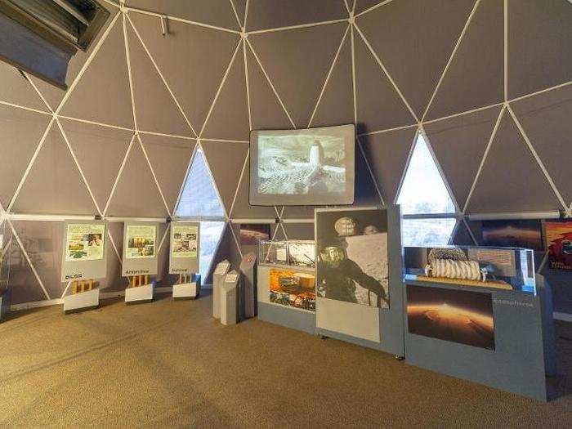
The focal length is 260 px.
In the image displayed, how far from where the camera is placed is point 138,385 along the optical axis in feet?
10.0

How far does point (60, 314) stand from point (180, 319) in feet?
9.08

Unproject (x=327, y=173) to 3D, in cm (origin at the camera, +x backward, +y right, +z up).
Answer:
(-677, 107, 106)

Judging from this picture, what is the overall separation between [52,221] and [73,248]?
1.10m

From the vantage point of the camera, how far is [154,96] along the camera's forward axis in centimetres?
646

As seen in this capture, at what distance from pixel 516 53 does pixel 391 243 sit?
4137 mm

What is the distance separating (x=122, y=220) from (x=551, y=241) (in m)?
9.61

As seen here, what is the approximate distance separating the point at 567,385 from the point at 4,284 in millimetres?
9830

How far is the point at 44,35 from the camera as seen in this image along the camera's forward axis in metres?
1.82

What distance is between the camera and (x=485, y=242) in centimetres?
571

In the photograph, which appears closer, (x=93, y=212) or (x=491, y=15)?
(x=491, y=15)

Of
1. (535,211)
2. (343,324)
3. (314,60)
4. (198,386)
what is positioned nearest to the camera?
(198,386)

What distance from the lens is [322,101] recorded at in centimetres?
679

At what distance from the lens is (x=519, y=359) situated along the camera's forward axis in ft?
9.23

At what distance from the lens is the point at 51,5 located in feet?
5.85

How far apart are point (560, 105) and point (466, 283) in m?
3.99

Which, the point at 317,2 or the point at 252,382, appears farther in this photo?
the point at 317,2

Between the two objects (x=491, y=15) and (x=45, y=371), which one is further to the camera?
(x=491, y=15)

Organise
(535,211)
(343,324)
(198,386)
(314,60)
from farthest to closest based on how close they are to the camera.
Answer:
(314,60)
(535,211)
(343,324)
(198,386)

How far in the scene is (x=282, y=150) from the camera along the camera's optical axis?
23.3ft

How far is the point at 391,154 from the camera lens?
6.57m

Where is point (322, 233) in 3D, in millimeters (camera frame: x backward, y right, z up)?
(-4332, 602, -311)

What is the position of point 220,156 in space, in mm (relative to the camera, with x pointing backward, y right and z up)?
(-7664, -1928, 1700)
